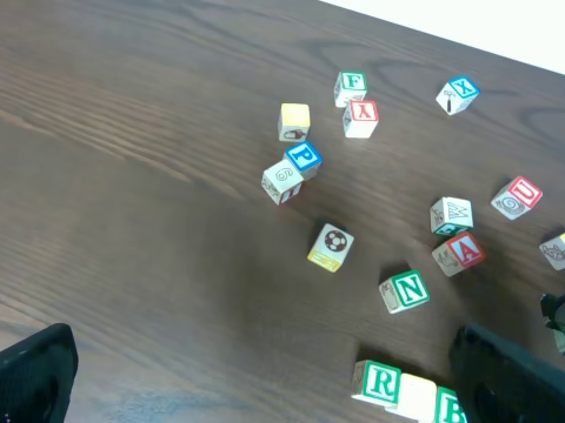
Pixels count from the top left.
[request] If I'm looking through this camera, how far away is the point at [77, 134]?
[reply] 406 millimeters
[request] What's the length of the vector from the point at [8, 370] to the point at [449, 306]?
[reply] 383 millimeters
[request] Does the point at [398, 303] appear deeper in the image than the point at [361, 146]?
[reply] No
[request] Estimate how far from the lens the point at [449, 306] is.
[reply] 381 millimeters
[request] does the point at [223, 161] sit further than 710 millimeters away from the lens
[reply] No
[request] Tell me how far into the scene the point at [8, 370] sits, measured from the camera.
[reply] 70 millimeters
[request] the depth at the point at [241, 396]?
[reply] 319 millimeters
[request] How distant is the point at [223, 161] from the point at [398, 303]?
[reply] 228 millimeters
